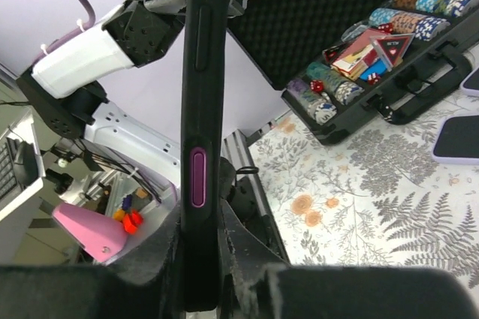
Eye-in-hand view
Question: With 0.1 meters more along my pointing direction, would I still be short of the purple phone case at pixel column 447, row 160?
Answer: yep

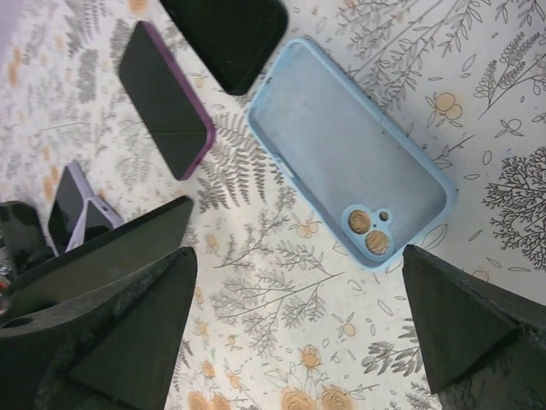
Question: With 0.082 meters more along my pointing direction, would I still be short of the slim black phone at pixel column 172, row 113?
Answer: yep

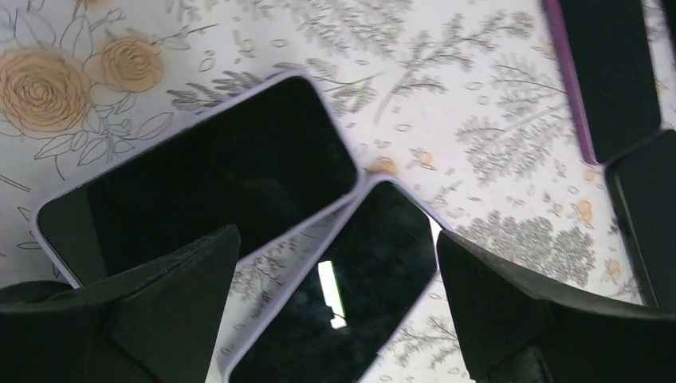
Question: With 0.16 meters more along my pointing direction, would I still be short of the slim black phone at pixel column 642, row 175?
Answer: nope

